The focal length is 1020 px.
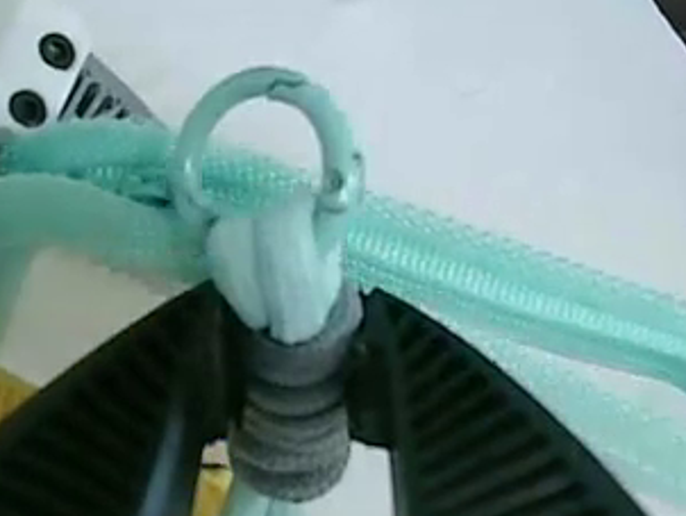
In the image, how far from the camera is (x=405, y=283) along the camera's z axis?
159 millimetres

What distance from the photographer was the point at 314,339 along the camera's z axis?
0.127 metres

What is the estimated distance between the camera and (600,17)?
55.5 centimetres

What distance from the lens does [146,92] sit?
1.330ft

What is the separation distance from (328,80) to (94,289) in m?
0.148

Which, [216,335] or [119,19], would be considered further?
[119,19]

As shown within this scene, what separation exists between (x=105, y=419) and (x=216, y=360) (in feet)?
0.064

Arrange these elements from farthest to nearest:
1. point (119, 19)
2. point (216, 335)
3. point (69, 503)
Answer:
point (119, 19), point (216, 335), point (69, 503)

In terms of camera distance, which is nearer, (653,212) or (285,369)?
(285,369)

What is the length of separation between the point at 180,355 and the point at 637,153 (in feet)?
1.426

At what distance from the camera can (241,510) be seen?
14.5cm

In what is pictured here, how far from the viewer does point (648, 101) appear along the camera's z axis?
538 millimetres

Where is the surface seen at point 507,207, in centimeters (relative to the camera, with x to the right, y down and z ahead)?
(7.4, -2.2, 46.0)

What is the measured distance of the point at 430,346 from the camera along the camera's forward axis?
12.1 cm

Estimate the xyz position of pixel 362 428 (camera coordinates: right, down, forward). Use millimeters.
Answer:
(2, 21, 127)

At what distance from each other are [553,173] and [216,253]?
373mm

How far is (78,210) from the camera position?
0.486 ft

